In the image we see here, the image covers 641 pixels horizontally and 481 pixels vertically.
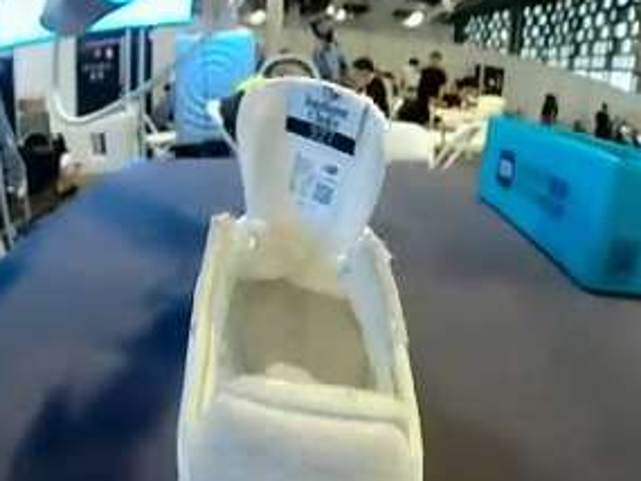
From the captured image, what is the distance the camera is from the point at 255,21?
21.040 ft

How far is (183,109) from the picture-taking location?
3130mm

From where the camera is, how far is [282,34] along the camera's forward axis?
6298mm

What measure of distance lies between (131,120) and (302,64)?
174.4cm

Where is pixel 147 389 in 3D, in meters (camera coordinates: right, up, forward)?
(-0.104, -0.085, 0.259)

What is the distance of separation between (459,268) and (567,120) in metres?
7.348

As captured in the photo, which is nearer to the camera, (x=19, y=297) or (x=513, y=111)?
(x=19, y=297)

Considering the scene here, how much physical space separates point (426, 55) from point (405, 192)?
678.9 cm

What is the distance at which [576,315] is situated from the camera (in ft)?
1.240

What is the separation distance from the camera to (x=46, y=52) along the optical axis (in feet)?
11.557

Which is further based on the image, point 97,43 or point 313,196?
point 97,43

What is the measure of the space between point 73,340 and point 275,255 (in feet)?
0.659

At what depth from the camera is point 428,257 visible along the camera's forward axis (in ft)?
1.570

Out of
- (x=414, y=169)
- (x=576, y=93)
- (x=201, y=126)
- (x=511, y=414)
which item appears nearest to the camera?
(x=511, y=414)

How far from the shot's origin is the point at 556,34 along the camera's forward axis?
6.649 metres

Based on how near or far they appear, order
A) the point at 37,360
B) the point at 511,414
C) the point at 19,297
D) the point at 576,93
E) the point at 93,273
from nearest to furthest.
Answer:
1. the point at 511,414
2. the point at 37,360
3. the point at 19,297
4. the point at 93,273
5. the point at 576,93

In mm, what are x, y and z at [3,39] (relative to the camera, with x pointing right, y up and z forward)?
(-1212, 887, 1446)

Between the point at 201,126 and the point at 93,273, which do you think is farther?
the point at 201,126

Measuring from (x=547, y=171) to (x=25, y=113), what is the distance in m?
3.540

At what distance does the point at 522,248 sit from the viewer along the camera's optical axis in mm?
529

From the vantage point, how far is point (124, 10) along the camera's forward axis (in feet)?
5.255

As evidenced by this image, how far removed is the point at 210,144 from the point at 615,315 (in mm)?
2992

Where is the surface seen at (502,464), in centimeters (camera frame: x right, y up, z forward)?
(9.6, -11.2, 21.2)
